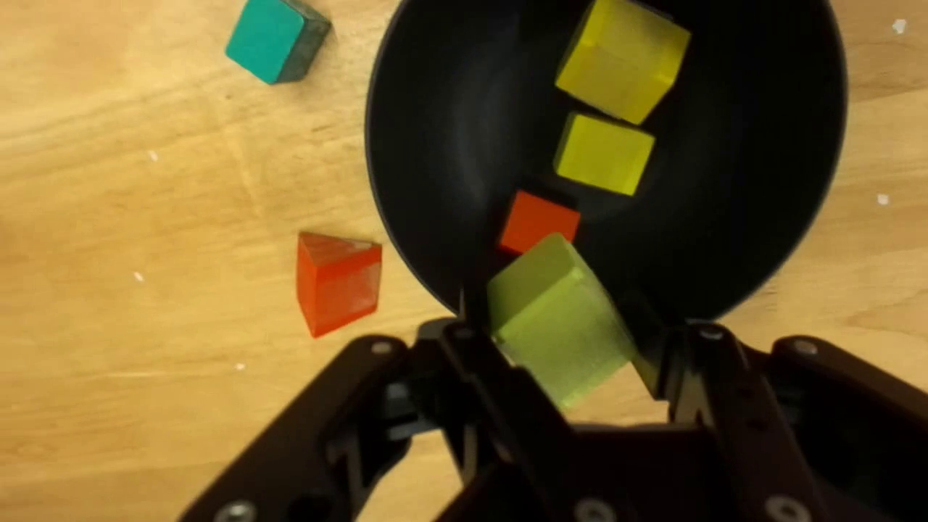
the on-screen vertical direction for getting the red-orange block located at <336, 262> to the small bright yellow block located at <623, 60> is up
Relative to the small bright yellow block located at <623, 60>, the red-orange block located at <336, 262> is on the left in the image.
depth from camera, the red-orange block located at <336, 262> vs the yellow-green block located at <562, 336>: farther
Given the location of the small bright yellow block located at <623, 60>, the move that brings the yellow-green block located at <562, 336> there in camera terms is 3.4 centimeters right, 9.8 centimeters up and 5.6 centimeters forward.
